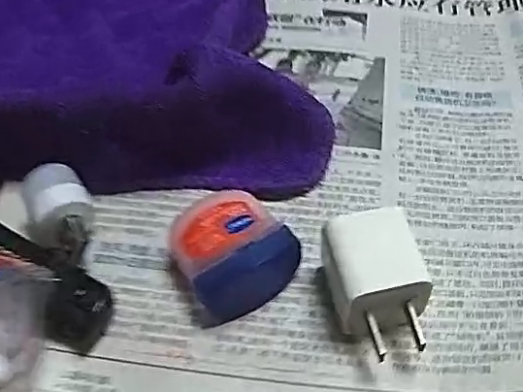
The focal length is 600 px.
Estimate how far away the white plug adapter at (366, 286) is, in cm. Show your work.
True size ≈ 2.9 cm
Edge pixels: (332, 298), (426, 268)
Apparent size = √((426 - 332)² + (298 - 268)²) = 99 px
Distance from the camera = focal length · true size / apparent size = 600 · 2.9 / 99 = 17.6 cm
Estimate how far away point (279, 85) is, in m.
0.21
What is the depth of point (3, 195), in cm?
21.0
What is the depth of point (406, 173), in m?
0.23
